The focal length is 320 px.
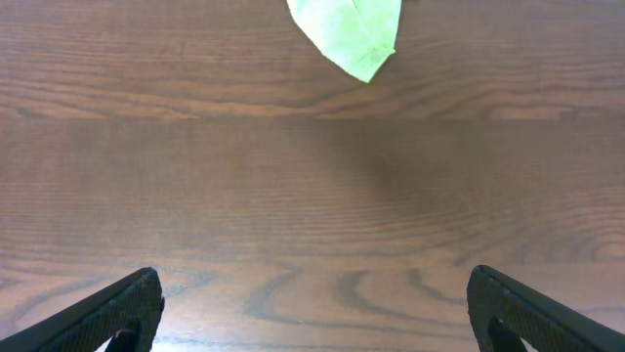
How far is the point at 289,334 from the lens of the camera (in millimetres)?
317

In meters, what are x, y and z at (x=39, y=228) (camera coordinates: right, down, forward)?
(-0.282, 0.056, 0.328)

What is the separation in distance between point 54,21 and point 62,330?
19.41 inches

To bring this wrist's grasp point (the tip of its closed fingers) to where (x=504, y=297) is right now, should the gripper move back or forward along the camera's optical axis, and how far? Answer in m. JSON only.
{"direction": "back", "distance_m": 0.017}

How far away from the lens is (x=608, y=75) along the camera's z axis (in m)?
0.440

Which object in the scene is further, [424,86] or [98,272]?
[424,86]

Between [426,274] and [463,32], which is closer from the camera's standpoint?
[426,274]

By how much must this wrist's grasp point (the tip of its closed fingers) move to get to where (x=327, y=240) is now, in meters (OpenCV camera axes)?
(0.020, 0.036, 0.252)

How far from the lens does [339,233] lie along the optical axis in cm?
35.0

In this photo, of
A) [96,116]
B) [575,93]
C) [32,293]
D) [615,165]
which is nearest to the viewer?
[32,293]

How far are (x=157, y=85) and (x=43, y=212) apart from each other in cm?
18.5

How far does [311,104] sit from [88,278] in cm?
30.6

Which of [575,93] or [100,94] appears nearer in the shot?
[100,94]

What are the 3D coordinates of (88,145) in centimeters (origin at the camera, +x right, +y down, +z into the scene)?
(-25.2, -3.3, 35.7)

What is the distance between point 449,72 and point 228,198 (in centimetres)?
32.9

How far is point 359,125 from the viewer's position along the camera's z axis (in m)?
0.389

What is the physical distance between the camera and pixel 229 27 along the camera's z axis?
41.6 cm

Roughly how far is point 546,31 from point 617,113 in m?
0.148

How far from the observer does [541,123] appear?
0.409 m

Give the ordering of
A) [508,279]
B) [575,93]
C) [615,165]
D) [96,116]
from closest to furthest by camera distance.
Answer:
[508,279] < [96,116] < [615,165] < [575,93]

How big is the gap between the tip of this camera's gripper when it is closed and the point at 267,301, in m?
0.252

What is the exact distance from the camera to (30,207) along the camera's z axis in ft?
1.092

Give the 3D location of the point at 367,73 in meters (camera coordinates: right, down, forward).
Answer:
(0.074, -0.127, 0.401)

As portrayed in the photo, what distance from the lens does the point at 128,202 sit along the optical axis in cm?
34.2

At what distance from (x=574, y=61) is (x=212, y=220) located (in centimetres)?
53.3

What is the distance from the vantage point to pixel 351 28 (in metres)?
0.404

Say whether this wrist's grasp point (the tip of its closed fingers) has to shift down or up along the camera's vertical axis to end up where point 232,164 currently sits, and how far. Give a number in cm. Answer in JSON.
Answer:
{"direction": "up", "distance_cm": 4.6}
